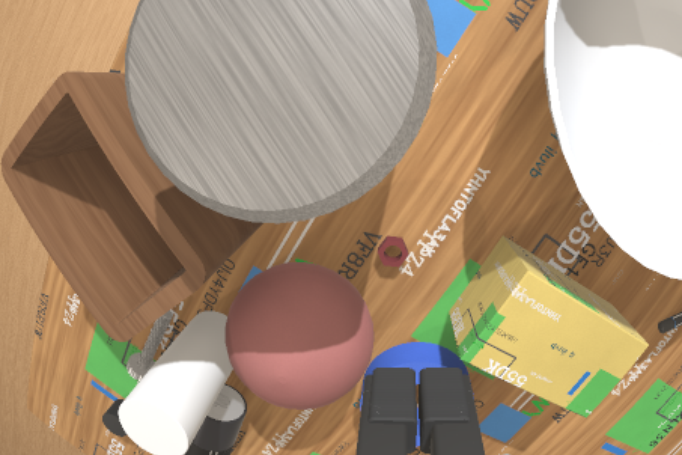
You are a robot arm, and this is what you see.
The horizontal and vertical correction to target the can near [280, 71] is 3.0 cm left and 7.7 cm up.
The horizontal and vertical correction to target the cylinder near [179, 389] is 9.5 cm left and 4.5 cm down.
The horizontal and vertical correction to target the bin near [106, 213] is 13.8 cm left and 2.3 cm up.
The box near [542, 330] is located 8.6 cm from the end effector's fingertips.
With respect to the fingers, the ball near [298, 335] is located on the left.
